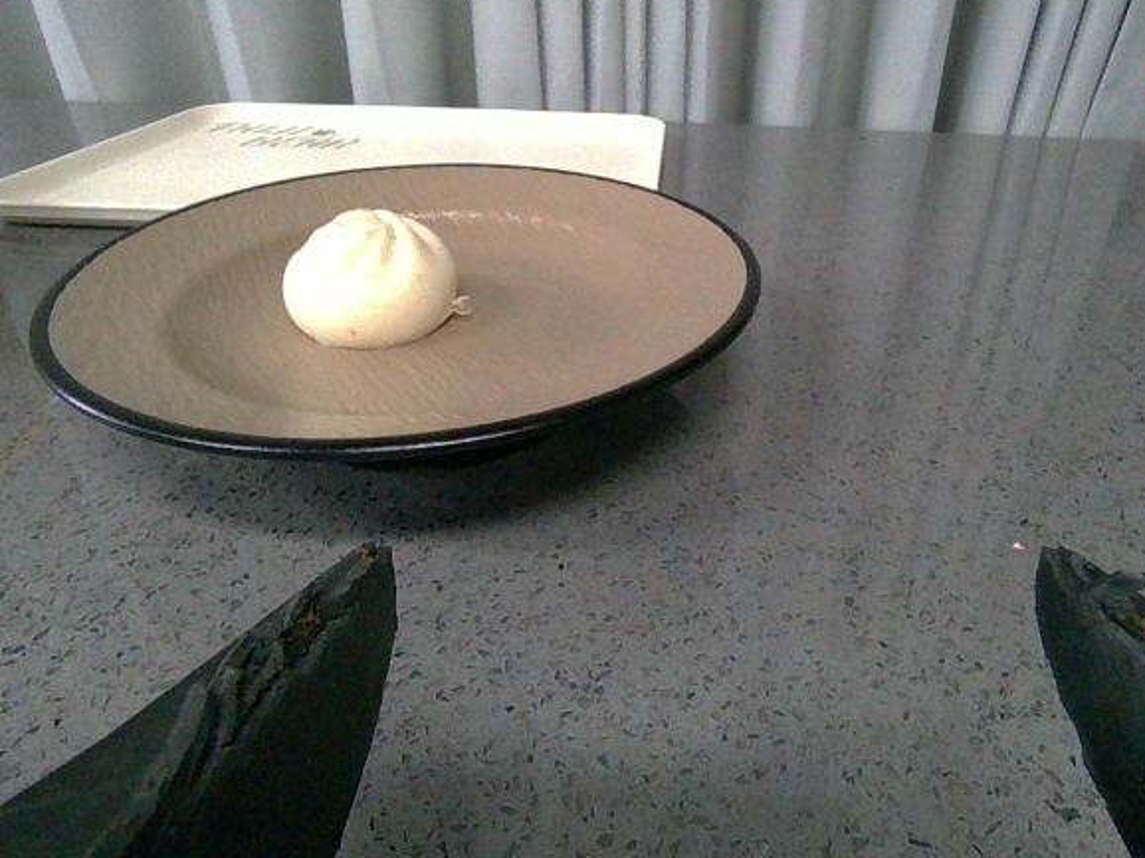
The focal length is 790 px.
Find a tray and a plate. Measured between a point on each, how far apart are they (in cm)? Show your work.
Tray: pixel (205, 153), depth ≈ 56.5 cm
Plate: pixel (605, 284), depth ≈ 30.2 cm
Difference across the image ≈ 32.7 cm
Depth difference = 56.5 - 30.2 = 26.3 cm
Straight-line distance = √(difference across the image² + depth difference²) = √(32.7² + 26.3²) = 42.0 cm
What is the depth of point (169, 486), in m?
0.233
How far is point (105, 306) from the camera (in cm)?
23.5
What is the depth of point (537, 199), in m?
0.343
